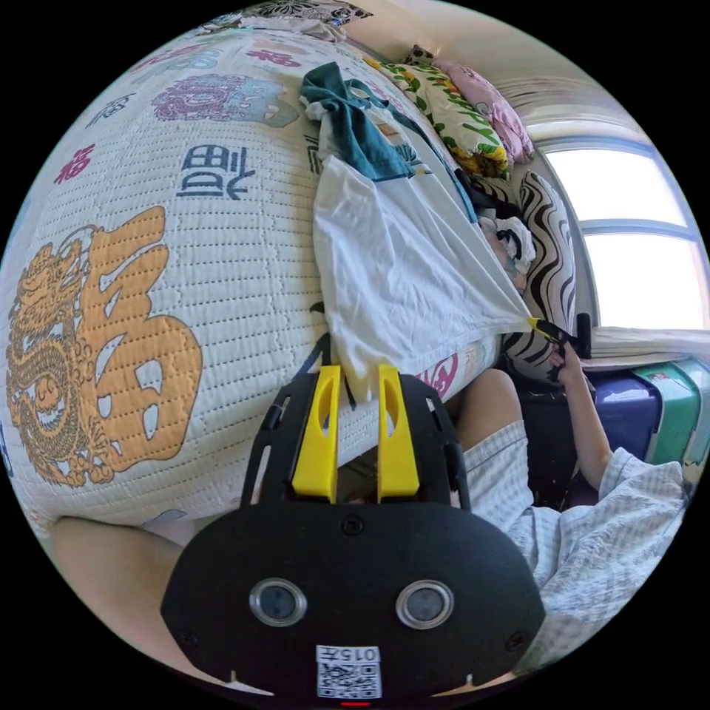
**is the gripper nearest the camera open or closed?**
it's open, with a gap between its two yellow jaws.

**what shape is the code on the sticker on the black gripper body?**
square

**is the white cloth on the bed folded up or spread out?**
spread out

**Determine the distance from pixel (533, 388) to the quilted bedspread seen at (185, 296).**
around 0.85 metres

